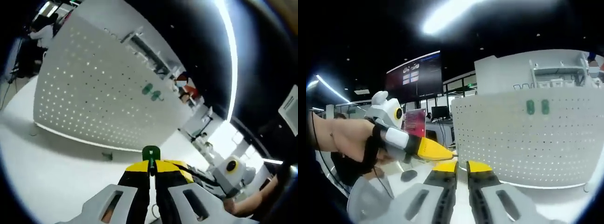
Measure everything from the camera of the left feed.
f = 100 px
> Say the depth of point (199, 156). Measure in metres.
1.486 metres, roughly.
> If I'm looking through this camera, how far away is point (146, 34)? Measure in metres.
It's 2.111 metres away.
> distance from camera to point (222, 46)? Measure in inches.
It's about 54.8 inches away.
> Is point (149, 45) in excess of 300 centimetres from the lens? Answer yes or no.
no
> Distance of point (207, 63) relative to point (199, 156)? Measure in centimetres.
Around 261.7 centimetres.
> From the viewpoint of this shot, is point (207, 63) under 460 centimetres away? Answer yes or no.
yes
